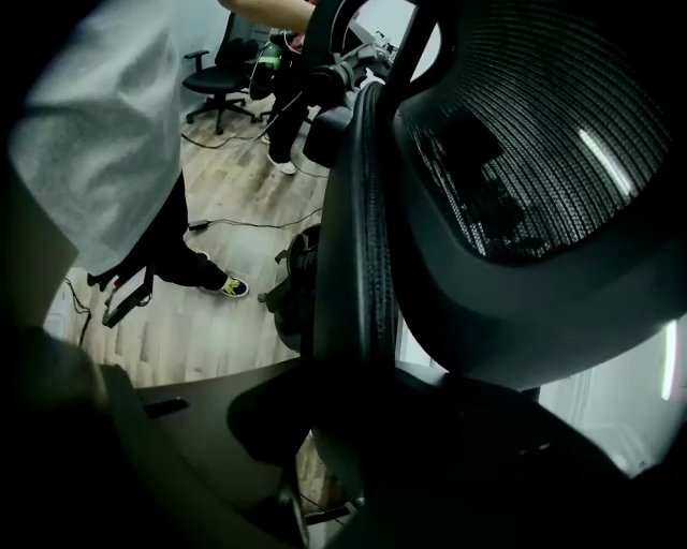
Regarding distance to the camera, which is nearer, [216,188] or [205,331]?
[205,331]

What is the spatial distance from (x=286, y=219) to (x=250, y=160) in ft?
2.059

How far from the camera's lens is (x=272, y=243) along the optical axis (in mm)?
1017

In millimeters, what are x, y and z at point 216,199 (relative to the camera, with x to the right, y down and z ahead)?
(-864, -502, 868)

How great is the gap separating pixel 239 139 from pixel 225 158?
0.272 m

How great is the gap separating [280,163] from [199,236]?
0.889 m

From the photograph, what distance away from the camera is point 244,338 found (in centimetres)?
80.7

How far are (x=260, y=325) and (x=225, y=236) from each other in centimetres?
59.4

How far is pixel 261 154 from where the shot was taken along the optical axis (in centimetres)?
109.9

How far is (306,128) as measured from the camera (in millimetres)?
1424

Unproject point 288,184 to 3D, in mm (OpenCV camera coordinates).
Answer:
(-454, -722, 1173)

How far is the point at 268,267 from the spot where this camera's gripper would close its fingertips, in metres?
0.996

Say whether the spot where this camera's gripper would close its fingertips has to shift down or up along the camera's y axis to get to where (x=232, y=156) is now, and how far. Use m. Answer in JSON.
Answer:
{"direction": "up", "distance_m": 0.998}

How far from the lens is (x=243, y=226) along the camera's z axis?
93.9cm

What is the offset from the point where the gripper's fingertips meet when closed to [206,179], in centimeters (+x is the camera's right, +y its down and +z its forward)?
(-97.1, -72.6, 73.8)

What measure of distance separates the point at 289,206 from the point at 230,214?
0.427 metres

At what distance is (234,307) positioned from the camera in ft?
2.692

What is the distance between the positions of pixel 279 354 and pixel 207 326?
0.447 meters

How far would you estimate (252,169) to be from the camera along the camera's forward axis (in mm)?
1041

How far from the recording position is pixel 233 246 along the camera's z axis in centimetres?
88.7

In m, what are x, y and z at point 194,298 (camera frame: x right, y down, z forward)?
(-0.838, 0.137, 0.712)

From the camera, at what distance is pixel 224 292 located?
773 mm
